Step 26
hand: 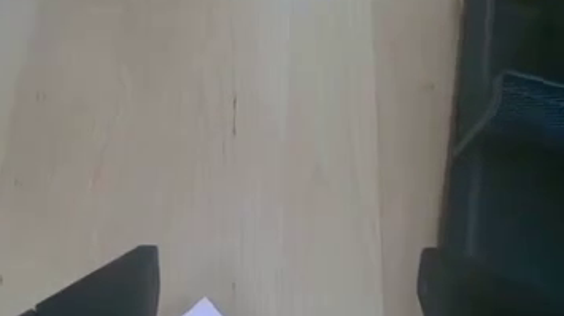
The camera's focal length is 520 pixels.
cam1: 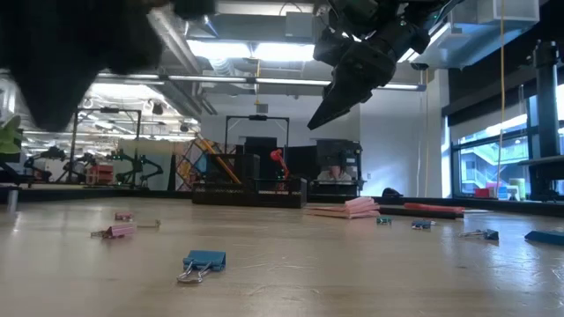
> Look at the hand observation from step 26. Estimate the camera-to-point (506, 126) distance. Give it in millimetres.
254 millimetres
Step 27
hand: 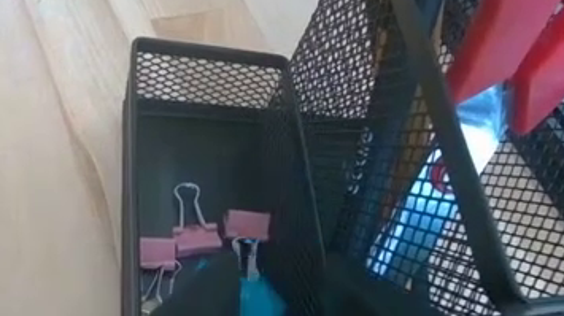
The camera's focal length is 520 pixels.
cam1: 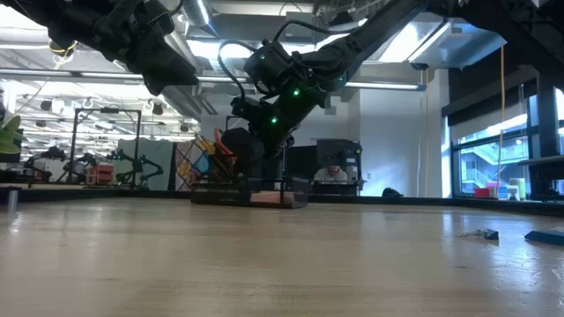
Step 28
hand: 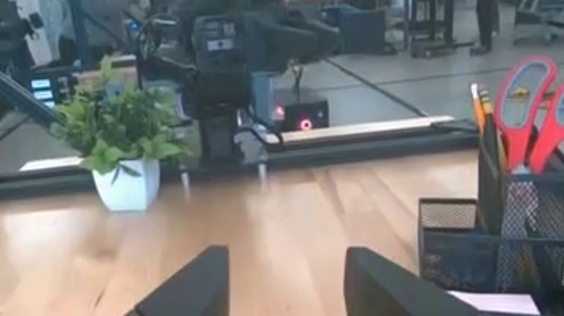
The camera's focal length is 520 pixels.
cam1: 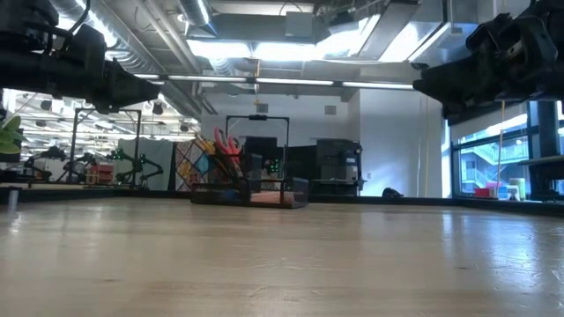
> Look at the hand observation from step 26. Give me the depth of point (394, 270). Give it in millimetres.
243 millimetres
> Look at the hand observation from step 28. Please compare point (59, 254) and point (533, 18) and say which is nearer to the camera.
point (59, 254)
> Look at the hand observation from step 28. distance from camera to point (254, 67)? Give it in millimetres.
578 millimetres
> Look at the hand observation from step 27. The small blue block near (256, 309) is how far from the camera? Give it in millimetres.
168 millimetres
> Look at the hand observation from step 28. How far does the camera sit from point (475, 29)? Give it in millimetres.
4468 millimetres
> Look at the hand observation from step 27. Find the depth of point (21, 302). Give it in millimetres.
147 millimetres
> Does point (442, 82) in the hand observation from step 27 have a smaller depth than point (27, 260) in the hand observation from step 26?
yes
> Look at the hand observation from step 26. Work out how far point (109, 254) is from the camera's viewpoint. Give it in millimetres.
229 millimetres
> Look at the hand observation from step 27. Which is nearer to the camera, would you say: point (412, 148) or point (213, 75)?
point (412, 148)
